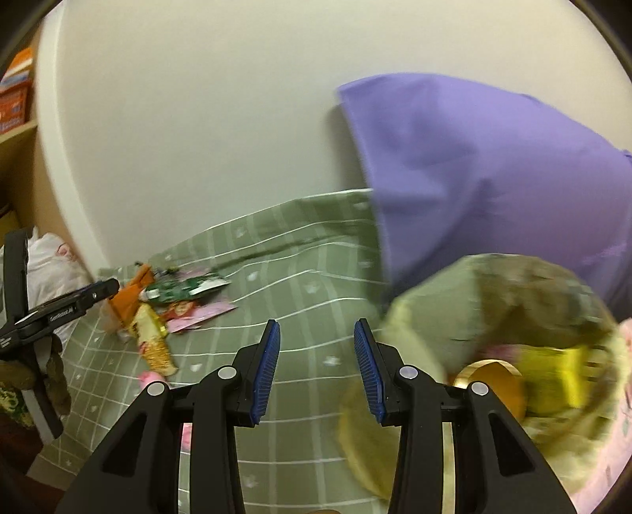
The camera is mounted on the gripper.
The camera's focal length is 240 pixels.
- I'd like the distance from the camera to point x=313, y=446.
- 195 millimetres
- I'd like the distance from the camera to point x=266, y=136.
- 327 millimetres
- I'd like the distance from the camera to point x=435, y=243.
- 267 millimetres
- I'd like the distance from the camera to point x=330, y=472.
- 170 millimetres
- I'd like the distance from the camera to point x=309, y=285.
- 323 millimetres
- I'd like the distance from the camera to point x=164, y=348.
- 301 millimetres
